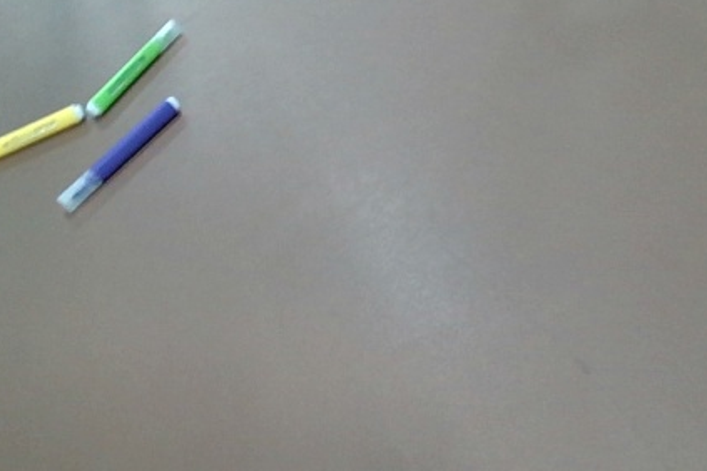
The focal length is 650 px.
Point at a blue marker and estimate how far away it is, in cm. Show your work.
Pixel: (166, 112)
Opposite edges: (62, 207), (178, 100)
Span in pixels = √((178 - 62)² + (207 - 100)²) = 158 px
Real span ≈ 13.3 cm
Distance from the camera = focal length × real span / span in pixels = 650 × 13.3 / 158 = 54.7 cm
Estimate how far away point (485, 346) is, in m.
0.357
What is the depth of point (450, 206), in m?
0.425
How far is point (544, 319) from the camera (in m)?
0.358
